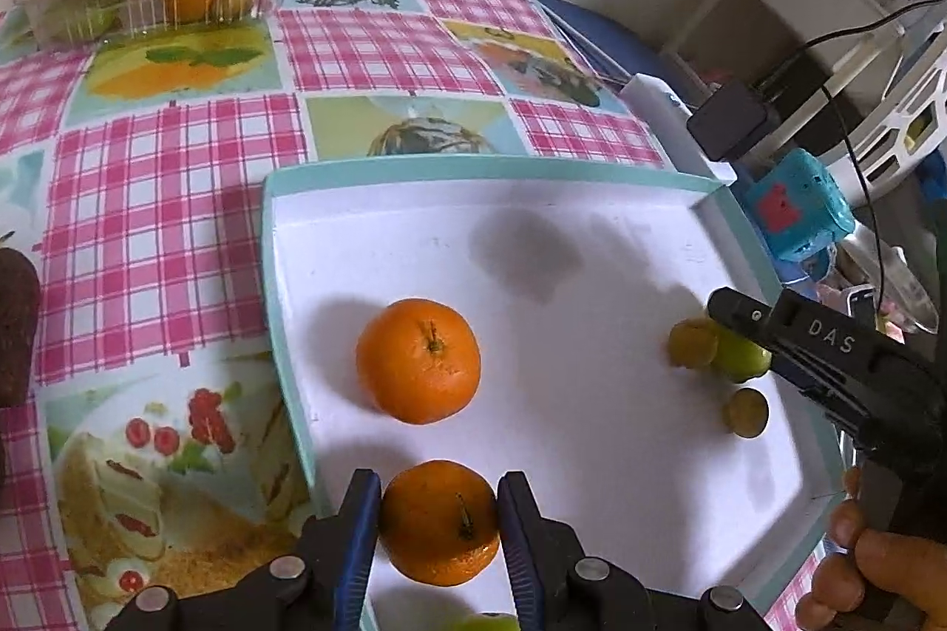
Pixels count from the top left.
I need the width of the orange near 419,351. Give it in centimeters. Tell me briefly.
The orange near 419,351 has a width of 3.6 centimeters.

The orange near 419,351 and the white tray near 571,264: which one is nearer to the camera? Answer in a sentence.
Of the orange near 419,351 and the white tray near 571,264, the lower depth value goes to the orange.

